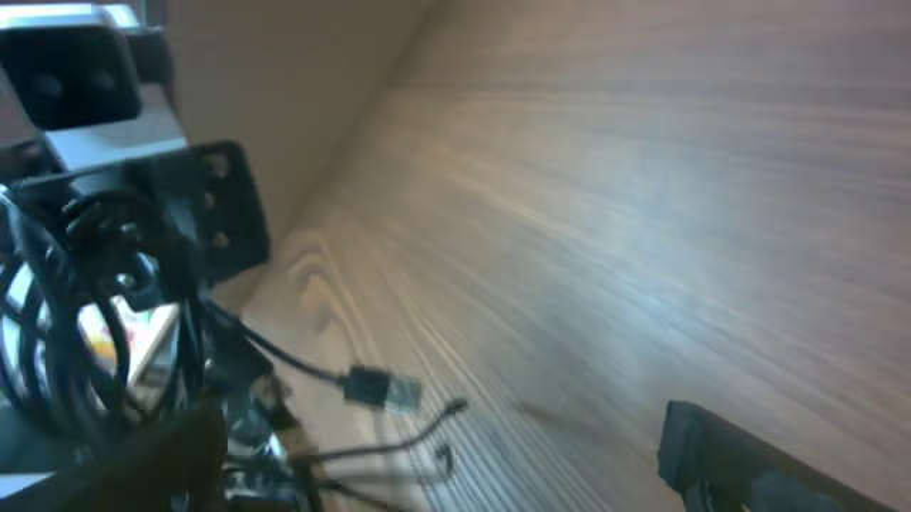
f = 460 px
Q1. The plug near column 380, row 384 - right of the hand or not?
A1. no

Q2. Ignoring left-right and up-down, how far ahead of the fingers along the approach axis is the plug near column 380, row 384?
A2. 0.067 metres

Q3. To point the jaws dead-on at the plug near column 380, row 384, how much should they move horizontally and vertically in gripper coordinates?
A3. left by 0.027 metres; down by 0.047 metres

